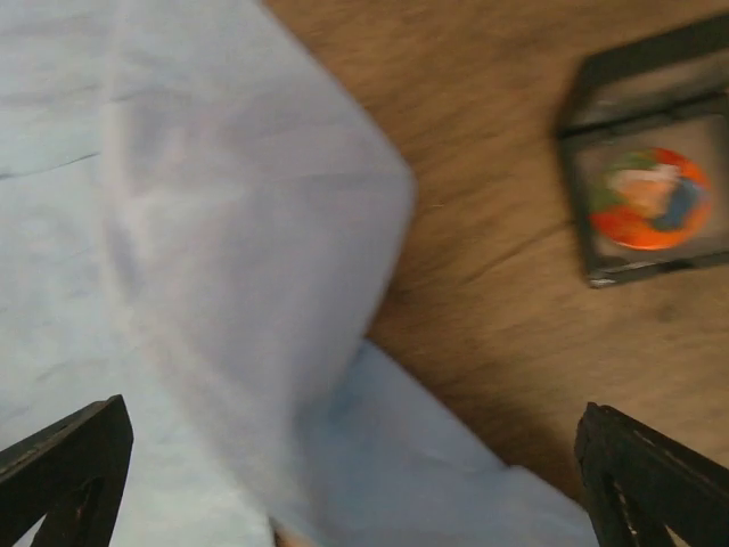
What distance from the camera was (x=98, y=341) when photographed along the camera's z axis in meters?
0.28

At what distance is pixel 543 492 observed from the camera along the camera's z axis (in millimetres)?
194

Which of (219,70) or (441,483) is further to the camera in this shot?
(219,70)

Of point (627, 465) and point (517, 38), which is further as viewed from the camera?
point (517, 38)

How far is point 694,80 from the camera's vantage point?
0.15 metres

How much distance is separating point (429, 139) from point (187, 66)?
15.1 cm

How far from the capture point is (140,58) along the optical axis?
267mm

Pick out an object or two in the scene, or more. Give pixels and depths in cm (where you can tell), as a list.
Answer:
- sleeve [229, 286]
- small black box [581, 171]: 19.5 cm
- orange-red brooch [652, 199]: 18.4 cm

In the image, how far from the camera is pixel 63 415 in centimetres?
28.4

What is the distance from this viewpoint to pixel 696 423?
0.19 metres

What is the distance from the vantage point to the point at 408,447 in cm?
21.2

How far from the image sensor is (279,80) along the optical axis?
0.24 m

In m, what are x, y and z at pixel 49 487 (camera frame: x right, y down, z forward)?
(-0.051, 0.035, 0.071)

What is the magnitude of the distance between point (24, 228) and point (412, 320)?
0.27 meters

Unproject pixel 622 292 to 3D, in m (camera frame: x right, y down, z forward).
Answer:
(0.117, 0.009, 0.199)

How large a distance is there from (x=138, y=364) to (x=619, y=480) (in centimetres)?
26.4

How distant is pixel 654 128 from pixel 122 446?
0.22 meters

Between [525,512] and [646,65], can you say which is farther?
[525,512]
